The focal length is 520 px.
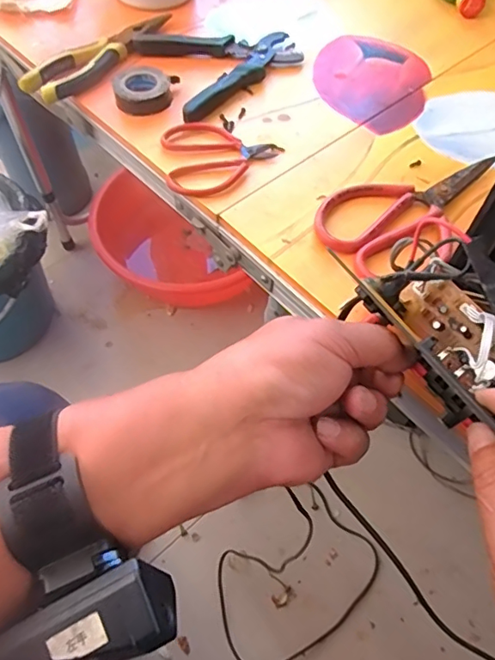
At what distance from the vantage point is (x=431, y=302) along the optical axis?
0.353 m

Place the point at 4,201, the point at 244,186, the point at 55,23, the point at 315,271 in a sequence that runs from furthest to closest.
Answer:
the point at 4,201 > the point at 55,23 > the point at 244,186 > the point at 315,271

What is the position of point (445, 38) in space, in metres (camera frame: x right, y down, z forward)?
(0.222, -0.327, 0.582)

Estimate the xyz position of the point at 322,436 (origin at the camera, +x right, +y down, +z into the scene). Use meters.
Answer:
(0.039, 0.055, 0.270)

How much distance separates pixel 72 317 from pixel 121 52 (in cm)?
62.0

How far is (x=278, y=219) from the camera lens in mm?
437

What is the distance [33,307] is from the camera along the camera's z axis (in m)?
0.875

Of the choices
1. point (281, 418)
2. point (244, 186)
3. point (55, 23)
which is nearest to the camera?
point (281, 418)

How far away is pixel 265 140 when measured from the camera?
489 mm

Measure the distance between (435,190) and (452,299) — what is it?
141 mm

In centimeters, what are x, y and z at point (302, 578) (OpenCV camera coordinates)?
(8.3, 37.3, 77.9)

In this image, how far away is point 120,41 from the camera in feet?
1.788

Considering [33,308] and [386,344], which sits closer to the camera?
[386,344]

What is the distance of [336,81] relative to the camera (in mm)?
534

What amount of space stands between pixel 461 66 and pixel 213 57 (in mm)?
262

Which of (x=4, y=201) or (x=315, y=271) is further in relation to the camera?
(x=4, y=201)

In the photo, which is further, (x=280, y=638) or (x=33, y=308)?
(x=33, y=308)

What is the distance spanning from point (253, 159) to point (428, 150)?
16.6 cm

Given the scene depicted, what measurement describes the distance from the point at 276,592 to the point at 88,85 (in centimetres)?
70.9

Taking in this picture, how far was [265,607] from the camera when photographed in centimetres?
76.2

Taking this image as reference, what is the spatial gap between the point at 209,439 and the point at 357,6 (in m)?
0.599

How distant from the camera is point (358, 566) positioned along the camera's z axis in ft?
2.571

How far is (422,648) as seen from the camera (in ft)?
2.349
